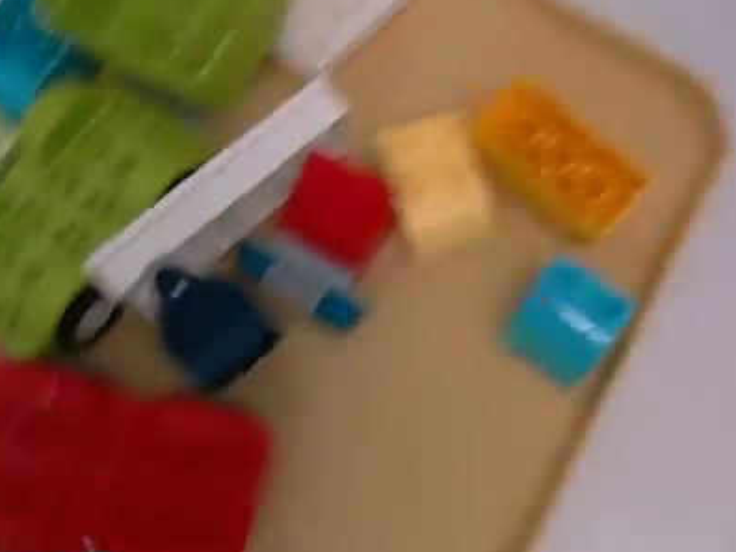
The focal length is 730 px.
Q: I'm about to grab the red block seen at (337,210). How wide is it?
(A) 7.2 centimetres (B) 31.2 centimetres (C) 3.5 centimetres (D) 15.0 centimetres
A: C
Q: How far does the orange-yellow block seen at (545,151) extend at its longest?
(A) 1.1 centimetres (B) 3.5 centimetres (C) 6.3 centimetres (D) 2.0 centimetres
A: C
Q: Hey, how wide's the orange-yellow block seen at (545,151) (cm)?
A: 3.4 centimetres
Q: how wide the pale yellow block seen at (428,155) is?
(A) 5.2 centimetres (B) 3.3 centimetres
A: B
